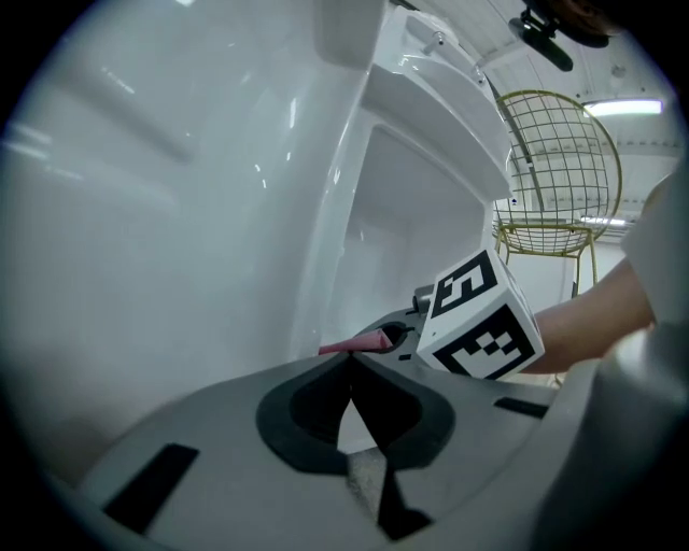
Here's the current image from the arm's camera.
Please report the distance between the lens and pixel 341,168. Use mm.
around 124 mm

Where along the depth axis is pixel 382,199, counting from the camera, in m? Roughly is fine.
around 0.30 m

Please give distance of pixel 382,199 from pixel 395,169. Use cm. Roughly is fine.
around 9 cm

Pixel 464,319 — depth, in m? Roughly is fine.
around 0.08 m

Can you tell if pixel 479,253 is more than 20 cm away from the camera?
no

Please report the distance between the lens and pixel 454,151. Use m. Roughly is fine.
around 0.16 m

